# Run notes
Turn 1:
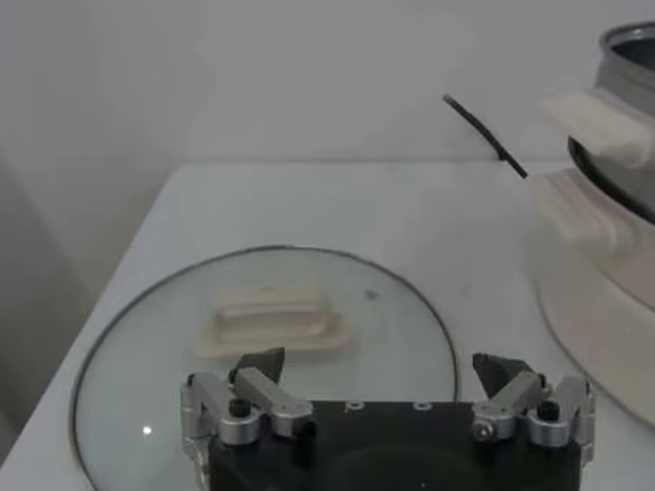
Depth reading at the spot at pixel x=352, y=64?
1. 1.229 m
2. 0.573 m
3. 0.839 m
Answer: 2
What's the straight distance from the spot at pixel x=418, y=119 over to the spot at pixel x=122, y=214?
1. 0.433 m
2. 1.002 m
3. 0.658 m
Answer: 1
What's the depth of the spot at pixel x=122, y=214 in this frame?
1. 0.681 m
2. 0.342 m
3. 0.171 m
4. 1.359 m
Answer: 1
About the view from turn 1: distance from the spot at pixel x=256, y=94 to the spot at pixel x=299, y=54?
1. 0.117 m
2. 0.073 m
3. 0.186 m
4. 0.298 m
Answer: 2
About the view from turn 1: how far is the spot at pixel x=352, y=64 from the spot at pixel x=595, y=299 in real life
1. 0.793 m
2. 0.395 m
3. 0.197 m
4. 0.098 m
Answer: 2
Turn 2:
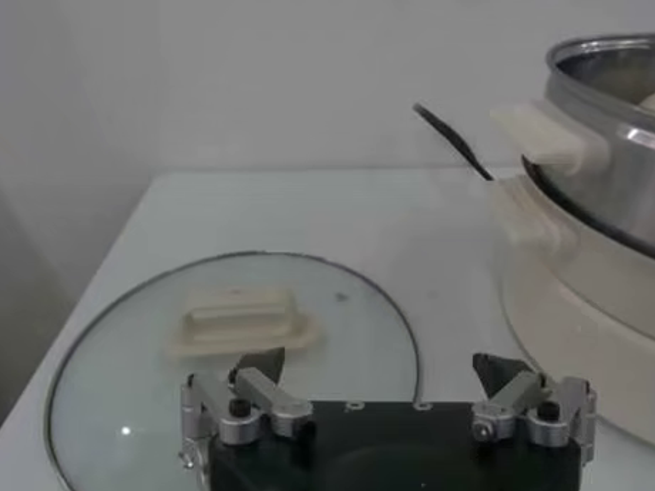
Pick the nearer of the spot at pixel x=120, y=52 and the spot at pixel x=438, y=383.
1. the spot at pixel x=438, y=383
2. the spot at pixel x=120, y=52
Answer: 1
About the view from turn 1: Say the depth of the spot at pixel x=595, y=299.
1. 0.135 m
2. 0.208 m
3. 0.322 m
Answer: 3
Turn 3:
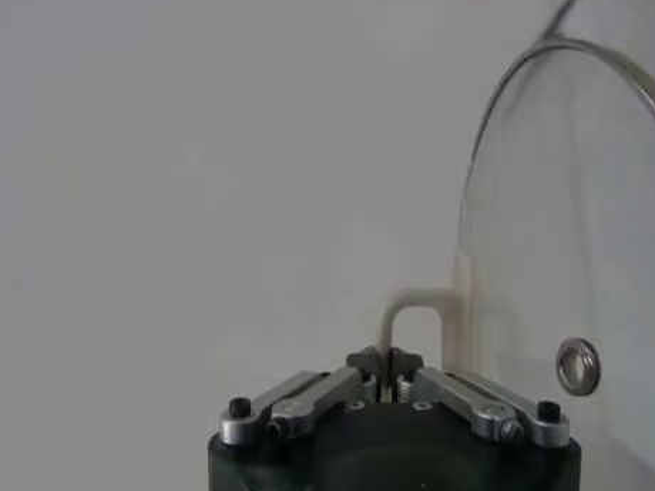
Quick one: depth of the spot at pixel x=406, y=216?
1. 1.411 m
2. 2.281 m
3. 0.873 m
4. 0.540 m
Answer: 4
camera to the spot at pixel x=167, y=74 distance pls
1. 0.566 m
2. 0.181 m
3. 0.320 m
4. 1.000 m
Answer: 1
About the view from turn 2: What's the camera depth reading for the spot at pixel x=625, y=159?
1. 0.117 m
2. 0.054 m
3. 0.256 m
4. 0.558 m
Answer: 3
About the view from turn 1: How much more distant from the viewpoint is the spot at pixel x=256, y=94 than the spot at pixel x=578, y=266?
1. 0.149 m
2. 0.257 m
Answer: 2
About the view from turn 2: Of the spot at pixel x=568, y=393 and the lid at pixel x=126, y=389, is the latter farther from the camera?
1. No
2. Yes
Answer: 2
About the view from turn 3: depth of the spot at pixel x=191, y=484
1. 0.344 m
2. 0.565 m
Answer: 2
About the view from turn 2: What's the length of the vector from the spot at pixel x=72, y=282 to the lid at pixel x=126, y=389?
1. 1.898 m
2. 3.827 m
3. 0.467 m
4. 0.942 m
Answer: 3
